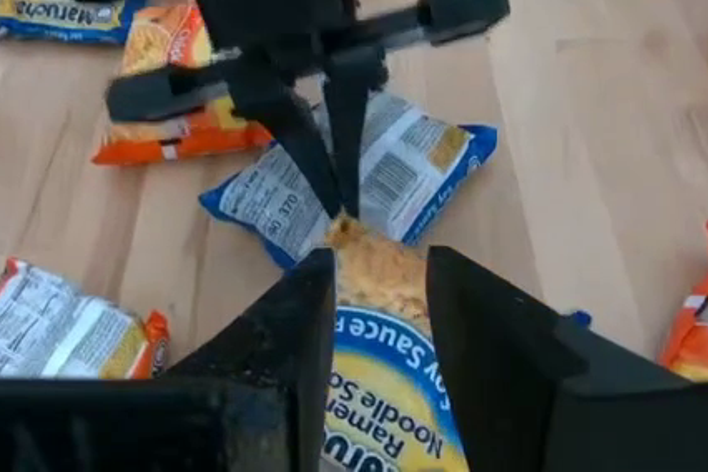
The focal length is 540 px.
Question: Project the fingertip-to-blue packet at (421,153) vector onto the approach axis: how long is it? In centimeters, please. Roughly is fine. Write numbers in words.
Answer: eighteen centimetres

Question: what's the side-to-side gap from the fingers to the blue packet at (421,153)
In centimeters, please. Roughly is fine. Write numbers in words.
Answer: four centimetres to the right

